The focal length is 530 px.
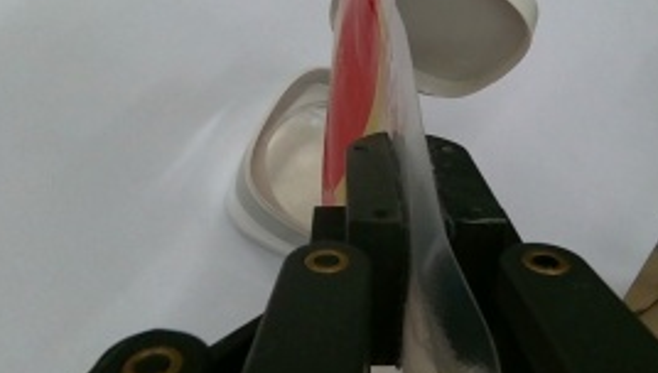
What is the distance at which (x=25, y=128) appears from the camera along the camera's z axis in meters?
0.295

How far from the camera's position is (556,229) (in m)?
0.362

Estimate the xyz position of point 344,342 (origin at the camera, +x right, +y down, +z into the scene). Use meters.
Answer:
(0.002, 0.018, 0.061)

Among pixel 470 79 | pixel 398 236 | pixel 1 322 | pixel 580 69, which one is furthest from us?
pixel 580 69

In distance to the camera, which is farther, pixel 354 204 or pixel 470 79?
pixel 470 79

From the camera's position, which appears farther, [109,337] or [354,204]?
[109,337]

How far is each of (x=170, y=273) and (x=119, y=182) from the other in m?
0.058

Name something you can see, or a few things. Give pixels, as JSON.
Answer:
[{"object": "bag", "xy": [369, 62]}]

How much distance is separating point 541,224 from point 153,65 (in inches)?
10.67

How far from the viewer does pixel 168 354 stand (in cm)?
6.2

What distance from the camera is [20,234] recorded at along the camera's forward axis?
286 mm

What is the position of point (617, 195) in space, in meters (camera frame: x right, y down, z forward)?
(0.208, 0.006, 0.376)

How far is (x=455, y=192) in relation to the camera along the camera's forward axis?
0.094 m

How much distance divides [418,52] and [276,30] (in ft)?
0.472

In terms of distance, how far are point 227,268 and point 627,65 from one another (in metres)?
0.330

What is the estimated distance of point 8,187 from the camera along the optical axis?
0.288 m

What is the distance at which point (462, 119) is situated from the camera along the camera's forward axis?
1.177 feet

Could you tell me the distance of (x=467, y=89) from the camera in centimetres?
22.3
